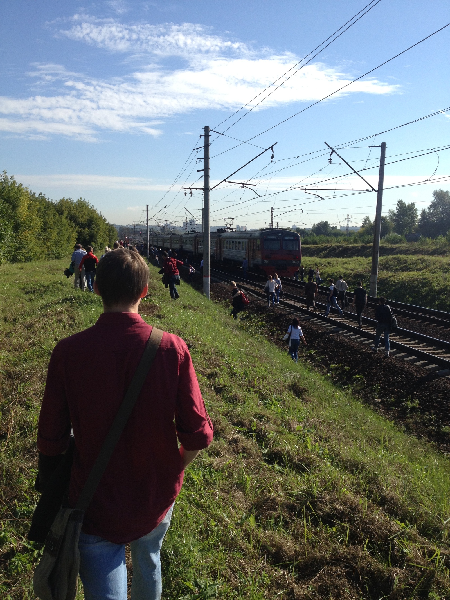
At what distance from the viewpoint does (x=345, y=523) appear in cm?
354

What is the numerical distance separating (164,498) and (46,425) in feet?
1.93

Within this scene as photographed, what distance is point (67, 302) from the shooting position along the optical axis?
1088 centimetres

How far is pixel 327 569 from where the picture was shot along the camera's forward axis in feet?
10.2

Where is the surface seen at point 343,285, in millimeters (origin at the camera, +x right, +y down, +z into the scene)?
(5066, -637, 18391)

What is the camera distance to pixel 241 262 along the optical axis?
30.9 metres

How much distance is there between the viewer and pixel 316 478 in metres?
4.19

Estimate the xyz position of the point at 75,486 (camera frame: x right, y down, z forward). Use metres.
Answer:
(-0.62, 0.78, 1.79)

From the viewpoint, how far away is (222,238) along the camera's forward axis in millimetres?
33188

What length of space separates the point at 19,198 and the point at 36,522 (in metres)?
36.2

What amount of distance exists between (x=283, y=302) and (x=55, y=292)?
10.1 meters

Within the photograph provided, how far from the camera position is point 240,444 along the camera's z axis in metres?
4.82

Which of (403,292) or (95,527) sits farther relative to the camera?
(403,292)

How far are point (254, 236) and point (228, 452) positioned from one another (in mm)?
21750

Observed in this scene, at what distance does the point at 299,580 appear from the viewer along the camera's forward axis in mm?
3033

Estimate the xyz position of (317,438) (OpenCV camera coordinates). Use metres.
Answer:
(1.16, 1.74, 5.40)

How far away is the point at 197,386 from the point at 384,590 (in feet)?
7.77

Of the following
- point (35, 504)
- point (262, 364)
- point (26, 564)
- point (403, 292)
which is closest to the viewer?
point (26, 564)

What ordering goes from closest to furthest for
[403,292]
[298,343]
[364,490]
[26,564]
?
[26,564] < [364,490] < [298,343] < [403,292]

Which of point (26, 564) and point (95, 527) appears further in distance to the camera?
point (26, 564)

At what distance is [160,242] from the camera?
63.1m

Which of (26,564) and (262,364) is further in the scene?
(262,364)

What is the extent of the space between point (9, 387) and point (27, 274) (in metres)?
16.0
